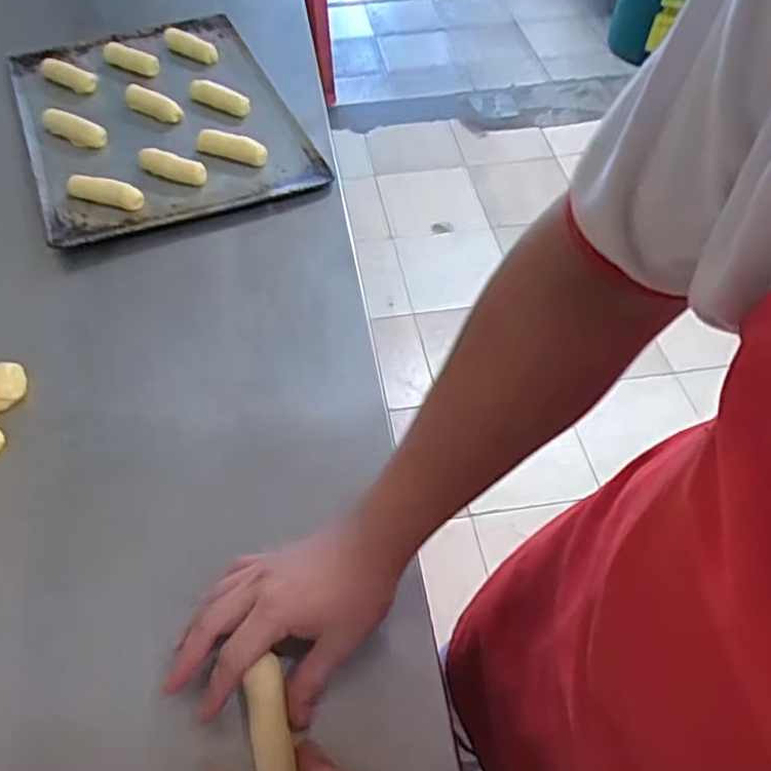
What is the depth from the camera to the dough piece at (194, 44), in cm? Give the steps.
Edge pixels: (163, 35), (218, 57)
Actual size across the view ~ 8.6 cm
Size in the image = sqrt((218 - 163)**2 + (57 - 35)**2) = 59 px
Focal length ~ 670 px
Distance from the camera = focal length * actual size / size in the image = 670 * 8.6 / 59 = 97.7 cm
